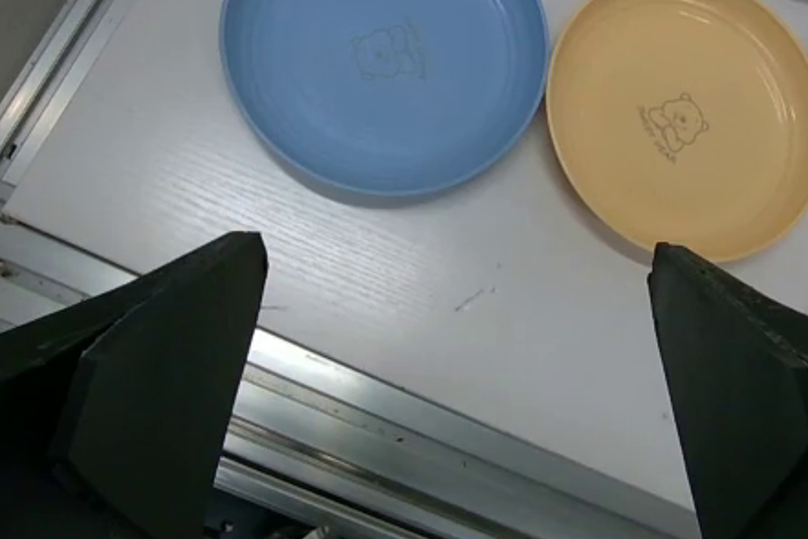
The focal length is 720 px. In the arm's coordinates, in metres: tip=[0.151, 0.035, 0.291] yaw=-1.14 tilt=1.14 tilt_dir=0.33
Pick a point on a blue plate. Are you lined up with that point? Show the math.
Blue plate: pixel (385, 46)
Going straight down, the gripper lands at: (368, 318)
Error right in the picture ≈ 0.002 m
Error up in the picture ≈ 0.167 m
Picture right, in the arm's axes = (cos(yaw), sin(yaw)) = (cos(-1.14), sin(-1.14)) = (0.418, -0.909)
Picture up, in the arm's axes = (-sin(yaw), cos(yaw)) = (0.909, 0.418)
Move = error right * picture right + error up * picture up = 0.002 * (0.418, -0.909) + 0.167 * (0.909, 0.418) = (0.153, 0.068) m
Target = tip + move = (0.151, 0.035) + (0.153, 0.068) = (0.304, 0.103) m
Length of the move = sqrt(0.153^2 + 0.068^2) = 0.167 m
Lined up (within 0.02 m)? 0.167 >= 0.02, so no
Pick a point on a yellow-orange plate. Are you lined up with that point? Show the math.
Yellow-orange plate: pixel (687, 116)
Going straight down, the gripper lands at: (368, 318)
Error right in the picture ≈ 0.206 m
Error up in the picture ≈ 0.137 m
Picture right, in the arm's axes = (cos(yaw), sin(yaw)) = (cos(-1.14), sin(-1.14)) = (0.418, -0.909)
Picture up, in the arm's axes = (-sin(yaw), cos(yaw)) = (0.909, 0.418)
Move = error right * picture right + error up * picture up = 0.206 * (0.418, -0.909) + 0.137 * (0.909, 0.418) = (0.211, -0.130) m
Target = tip + move = (0.151, 0.035) + (0.211, -0.130) = (0.362, -0.095) m
Length of the move = sqrt(0.211^2 + (-0.130)^2) = 0.248 m
Lined up (within 0.02 m)? 0.248 >= 0.02, so no
